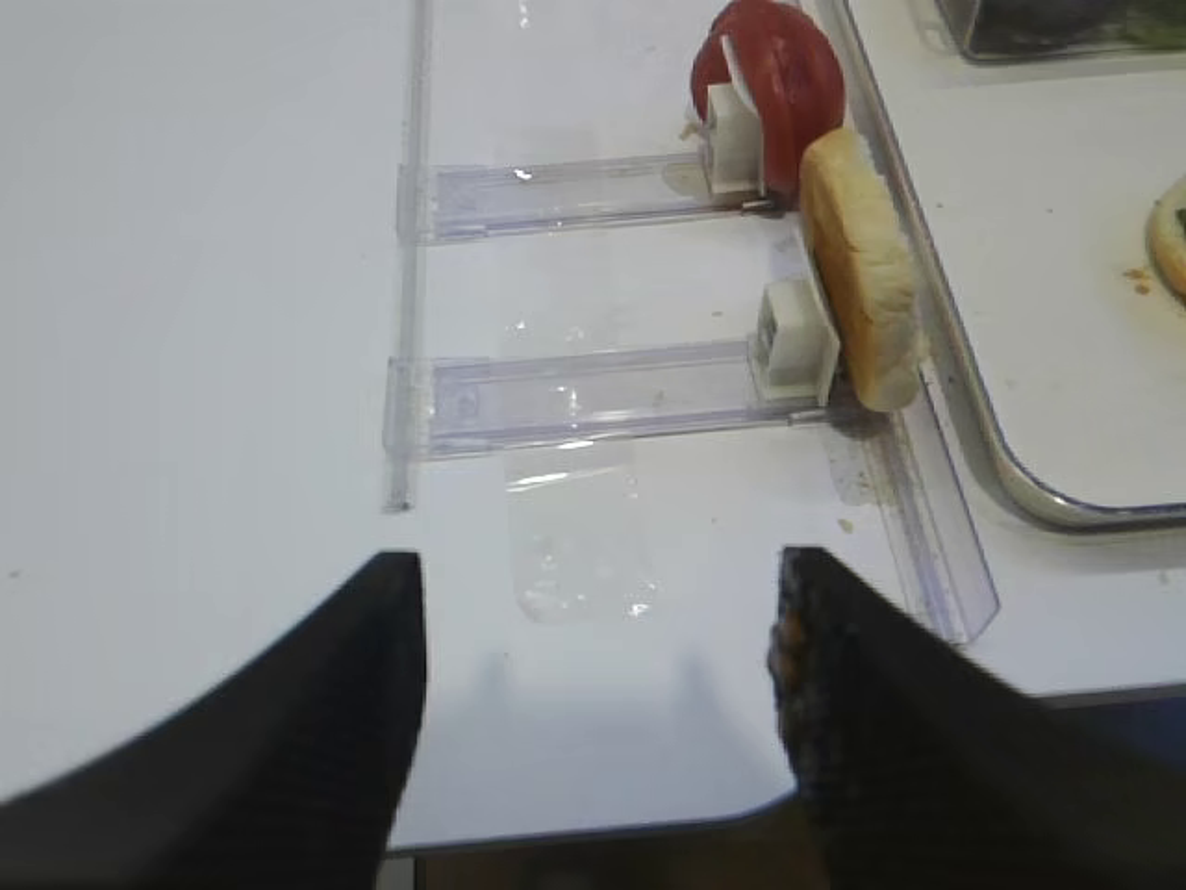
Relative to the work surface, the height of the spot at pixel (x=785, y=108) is 5.3 cm.
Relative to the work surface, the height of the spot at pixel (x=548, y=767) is 0.0 cm.
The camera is 27.3 cm above the work surface.
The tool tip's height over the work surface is 15.6 cm.
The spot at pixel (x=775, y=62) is 6.1 cm above the work surface.
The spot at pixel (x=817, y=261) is 5.2 cm above the work surface.
